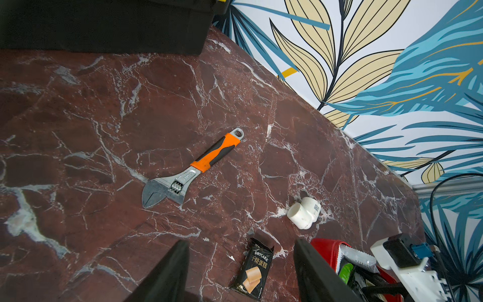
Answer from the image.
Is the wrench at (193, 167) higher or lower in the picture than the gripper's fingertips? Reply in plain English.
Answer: In the picture, the wrench at (193, 167) appears higher than the gripper's fingertips.
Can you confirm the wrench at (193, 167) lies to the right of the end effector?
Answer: No.
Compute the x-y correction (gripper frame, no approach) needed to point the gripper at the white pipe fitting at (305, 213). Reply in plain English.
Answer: It's 11.9 centimeters to the right and 15.1 centimeters down in the gripper's frame.
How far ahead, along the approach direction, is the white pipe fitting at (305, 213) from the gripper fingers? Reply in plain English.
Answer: 16.8 centimeters more.
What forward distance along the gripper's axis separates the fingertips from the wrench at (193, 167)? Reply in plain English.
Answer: 16.7 centimeters along the approach axis.
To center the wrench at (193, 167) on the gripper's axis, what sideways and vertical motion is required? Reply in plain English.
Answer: Aligning the claw with the wrench at (193, 167) in gripper coordinates takes 7.6 centimeters to the left and 5.7 centimeters down.
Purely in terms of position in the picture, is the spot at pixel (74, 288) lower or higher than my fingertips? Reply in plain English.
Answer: In the picture, the spot at pixel (74, 288) appears lower than the fingertips.
